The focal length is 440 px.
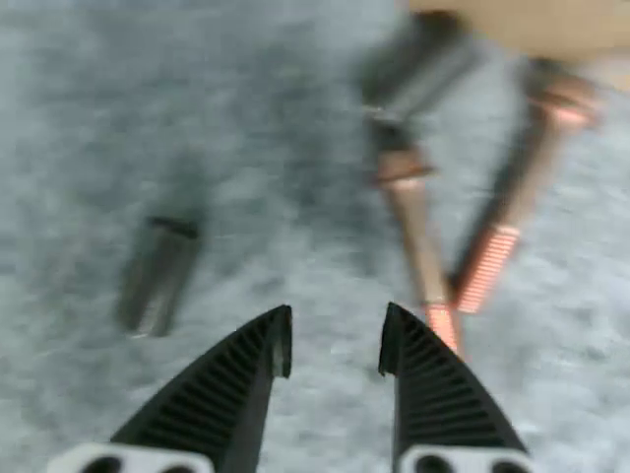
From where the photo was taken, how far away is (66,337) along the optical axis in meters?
0.149

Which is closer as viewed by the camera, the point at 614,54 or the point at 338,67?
the point at 614,54

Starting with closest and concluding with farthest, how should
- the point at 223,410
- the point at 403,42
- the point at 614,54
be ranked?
the point at 223,410 < the point at 614,54 < the point at 403,42

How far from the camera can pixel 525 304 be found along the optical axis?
0.143 m

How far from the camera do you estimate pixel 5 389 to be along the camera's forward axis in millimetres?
151

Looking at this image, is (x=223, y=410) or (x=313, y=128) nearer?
(x=223, y=410)

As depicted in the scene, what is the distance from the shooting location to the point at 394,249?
143mm

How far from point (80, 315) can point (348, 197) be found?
9.7 centimetres

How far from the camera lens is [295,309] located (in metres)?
0.146

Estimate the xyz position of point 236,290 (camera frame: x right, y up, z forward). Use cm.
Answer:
(-2.9, -1.7, 14.5)

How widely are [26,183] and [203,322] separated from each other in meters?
0.073

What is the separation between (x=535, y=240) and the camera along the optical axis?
0.463 ft

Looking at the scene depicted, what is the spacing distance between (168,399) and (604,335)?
13.3 centimetres

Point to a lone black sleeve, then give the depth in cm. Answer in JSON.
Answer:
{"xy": [158, 275], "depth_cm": 13.3}

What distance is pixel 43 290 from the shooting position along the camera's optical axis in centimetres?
14.7

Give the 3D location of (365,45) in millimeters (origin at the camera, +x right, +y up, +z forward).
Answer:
(12, 59, 137)

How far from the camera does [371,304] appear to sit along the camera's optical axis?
145 mm

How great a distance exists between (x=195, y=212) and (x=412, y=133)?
2.90 inches

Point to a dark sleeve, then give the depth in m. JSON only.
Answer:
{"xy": [412, 69], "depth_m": 0.124}
